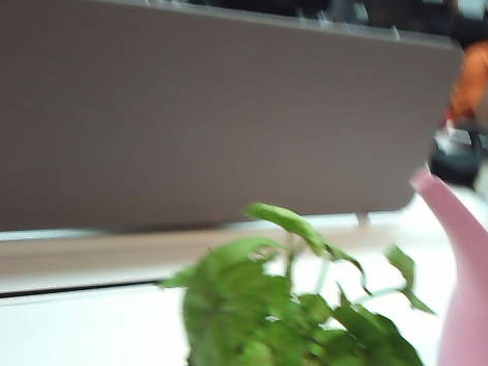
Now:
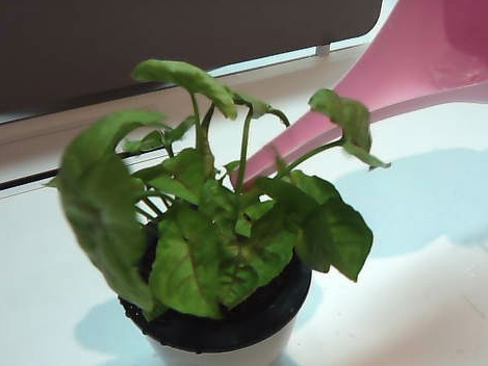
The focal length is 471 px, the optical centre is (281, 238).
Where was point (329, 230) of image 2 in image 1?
[387, 359]
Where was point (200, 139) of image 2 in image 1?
[287, 270]
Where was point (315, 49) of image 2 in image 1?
[355, 216]
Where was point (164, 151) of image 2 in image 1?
hidden
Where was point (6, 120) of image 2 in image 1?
[84, 233]
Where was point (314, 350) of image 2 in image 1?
out of view
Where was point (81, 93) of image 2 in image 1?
[154, 222]
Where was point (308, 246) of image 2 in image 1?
out of view
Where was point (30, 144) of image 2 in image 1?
[101, 256]
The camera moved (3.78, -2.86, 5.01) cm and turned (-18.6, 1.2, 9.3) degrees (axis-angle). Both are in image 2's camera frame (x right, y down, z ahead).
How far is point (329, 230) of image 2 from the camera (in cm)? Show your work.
Same point in image 1: (387, 359)
Lens distortion: small
With the camera's turn undone = (387, 359) rotated by (18.6, -1.2, -9.3) degrees = (380, 187)
Parallax in x = 380 − 329 = 51 px
Pixels from centre = 380 − 281 = 99 px
Depth = (focal length × move right − pixels from centre × move ahead) / parallax = (471 × 3.78 − 99 × 5.01) / 51 = (1780.38 − 495.99) / 51 = 1284.39 / 51 = 25.2 cm
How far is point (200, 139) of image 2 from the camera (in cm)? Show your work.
Same point in image 1: (287, 270)
Lens distortion: small
With the camera's turn undone = (287, 270) rotated by (18.6, -1.2, -9.3) degrees = (270, 114)
Parallax in x = 270 − 200 = 70 px
Pixels from centre = 270 − 281 = -11 px
Depth = (focal length × move right − pixels from centre × move ahead) / parallax = (471 × 3.78 − (-11) × 5.01) / 70 = (1780.38 − (-55.11)) / 70 = 1835.49 / 70 = 26.2 cm
